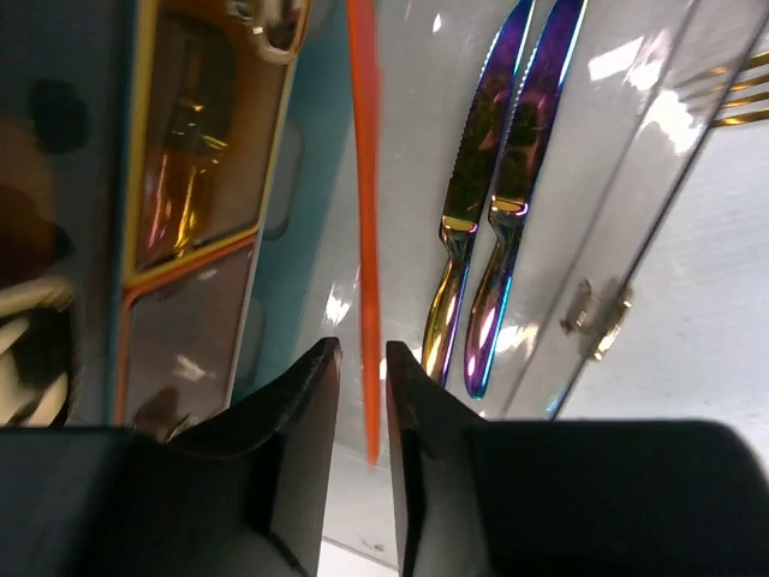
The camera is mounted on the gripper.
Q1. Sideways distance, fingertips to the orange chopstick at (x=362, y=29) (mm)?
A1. 4 mm to the left

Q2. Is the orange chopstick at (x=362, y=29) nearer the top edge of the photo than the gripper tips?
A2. yes

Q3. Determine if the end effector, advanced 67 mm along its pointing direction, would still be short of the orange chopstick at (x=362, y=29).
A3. yes

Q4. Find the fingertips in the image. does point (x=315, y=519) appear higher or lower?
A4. lower

